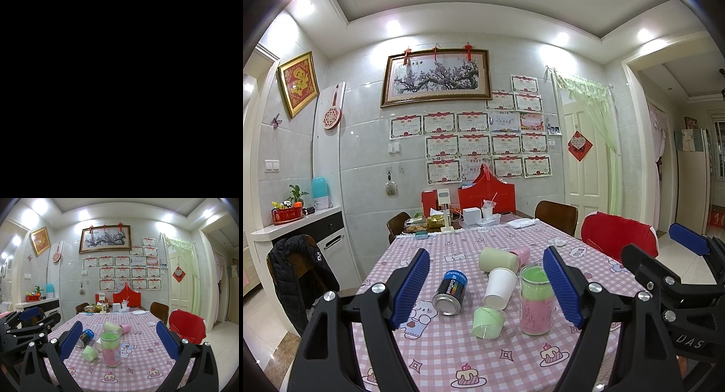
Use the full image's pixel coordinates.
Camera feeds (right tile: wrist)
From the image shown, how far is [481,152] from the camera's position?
1.49 meters

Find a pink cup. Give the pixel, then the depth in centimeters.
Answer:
(522, 254), 54.9 centimeters

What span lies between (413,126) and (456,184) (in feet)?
2.00

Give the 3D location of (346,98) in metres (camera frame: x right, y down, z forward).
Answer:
(-1.286, -0.950, 1.157)

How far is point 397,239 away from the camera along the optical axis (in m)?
0.88

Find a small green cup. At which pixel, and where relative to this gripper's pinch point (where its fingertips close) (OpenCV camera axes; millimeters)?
(487, 322), offset (5, 175, 143)

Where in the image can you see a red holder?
[489,196]

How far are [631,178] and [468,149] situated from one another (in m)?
1.96

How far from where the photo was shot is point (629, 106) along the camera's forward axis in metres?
1.51

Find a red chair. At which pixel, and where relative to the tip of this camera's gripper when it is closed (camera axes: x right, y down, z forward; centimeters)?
(618, 236), offset (59.7, 12.4, 53.6)

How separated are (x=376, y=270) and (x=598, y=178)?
2.51 m

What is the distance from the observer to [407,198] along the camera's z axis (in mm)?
1415

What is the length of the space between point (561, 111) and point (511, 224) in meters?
1.33

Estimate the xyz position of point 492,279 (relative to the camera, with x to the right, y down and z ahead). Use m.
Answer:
(0.017, 0.182, 0.406)

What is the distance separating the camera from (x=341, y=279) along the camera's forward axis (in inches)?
41.51

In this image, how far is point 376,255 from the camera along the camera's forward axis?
1.41 metres

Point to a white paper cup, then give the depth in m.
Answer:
(499, 289), 0.371 m

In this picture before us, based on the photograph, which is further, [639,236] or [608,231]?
[608,231]

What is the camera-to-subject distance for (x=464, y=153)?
1465 millimetres

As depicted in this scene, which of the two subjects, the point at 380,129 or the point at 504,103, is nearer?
the point at 380,129

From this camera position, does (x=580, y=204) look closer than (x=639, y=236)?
No

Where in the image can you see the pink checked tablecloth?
(453, 359)

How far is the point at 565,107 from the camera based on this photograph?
225.7 centimetres
